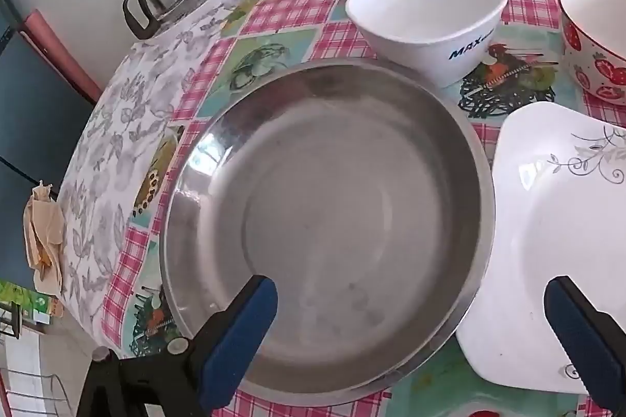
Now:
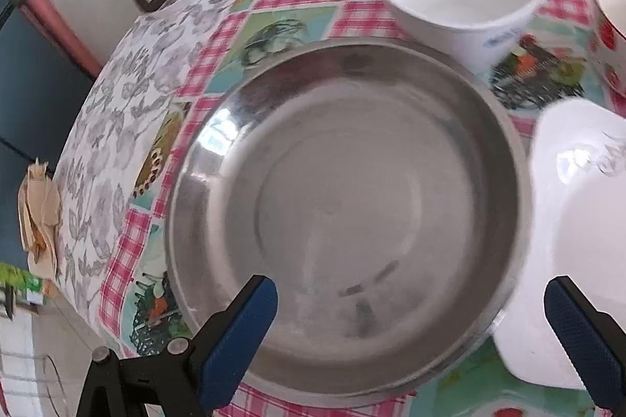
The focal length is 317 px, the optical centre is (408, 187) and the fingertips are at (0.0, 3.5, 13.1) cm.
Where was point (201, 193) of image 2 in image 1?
[193, 210]
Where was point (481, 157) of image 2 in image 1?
[447, 166]
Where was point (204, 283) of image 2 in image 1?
[196, 294]
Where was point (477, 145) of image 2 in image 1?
[442, 155]
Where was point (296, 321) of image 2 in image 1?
[279, 328]
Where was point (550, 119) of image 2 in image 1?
[514, 124]
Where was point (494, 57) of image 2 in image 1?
[463, 68]
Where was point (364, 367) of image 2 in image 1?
[341, 369]
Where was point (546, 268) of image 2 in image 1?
[514, 272]
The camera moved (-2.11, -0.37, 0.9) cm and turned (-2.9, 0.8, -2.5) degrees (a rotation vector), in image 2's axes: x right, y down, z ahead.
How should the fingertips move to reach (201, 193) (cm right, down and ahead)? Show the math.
In image 1: (193, 210)
Lens distortion: too large to triangulate
Estimated depth ≈ 19.4 cm
Right of the camera ≈ -14.9 cm
Down from the camera ≈ 0.4 cm
Offset = (right, down, depth) - fingertips = (-14.9, 0.4, 19.4) - (0.0, 3.5, 13.1) = (-14.9, -3.1, 6.3) cm
Between the fingers? no
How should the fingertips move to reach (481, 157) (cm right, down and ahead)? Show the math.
In image 1: (447, 166)
Lens distortion: small
Corrected for the turn = (447, 166) rotated by (2.9, -0.8, 2.5) degrees = (444, 152)
Disparity in x = 444 - 481 = -37 px
Pixels from centre = 444 - 408 = 36 px
Depth = (focal length * move right - pixels from centre * move ahead) / disparity = (317 * (-2.11) - 36 * 0.9) / (-37) = (-668.87 - 32.4) / (-37) = -701.27 / (-37) = 19.0 cm
Right of the camera ≈ 4.5 cm
Down from the camera ≈ -1.9 cm
Offset = (right, down, depth) - fingertips = (4.5, -1.9, 19.0) - (0.0, 3.5, 13.1) = (4.5, -5.4, 5.9) cm
Between the fingers? no
